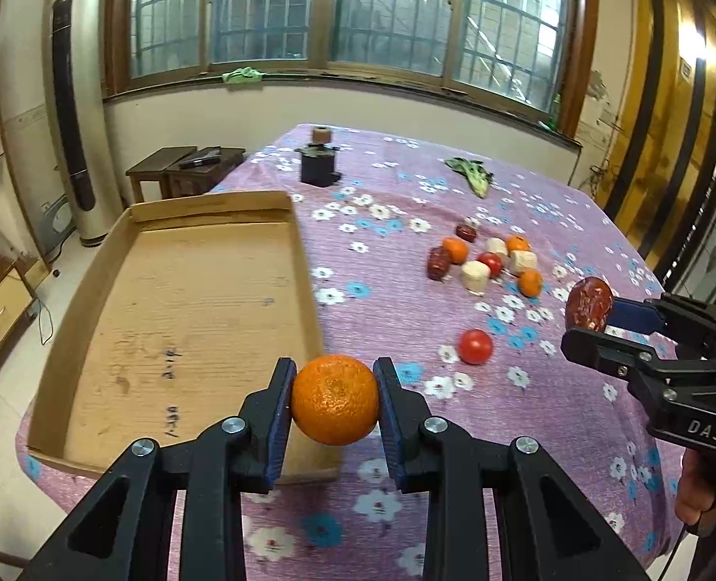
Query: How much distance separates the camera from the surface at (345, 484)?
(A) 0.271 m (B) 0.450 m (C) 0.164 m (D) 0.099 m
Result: (C) 0.164 m
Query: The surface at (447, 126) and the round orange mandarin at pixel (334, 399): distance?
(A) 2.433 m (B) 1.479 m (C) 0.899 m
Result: (B) 1.479 m
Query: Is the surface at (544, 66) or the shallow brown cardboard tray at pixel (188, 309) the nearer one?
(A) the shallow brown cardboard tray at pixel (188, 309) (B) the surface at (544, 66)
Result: (A) the shallow brown cardboard tray at pixel (188, 309)
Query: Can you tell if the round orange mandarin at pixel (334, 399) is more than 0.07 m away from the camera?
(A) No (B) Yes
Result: (B) Yes
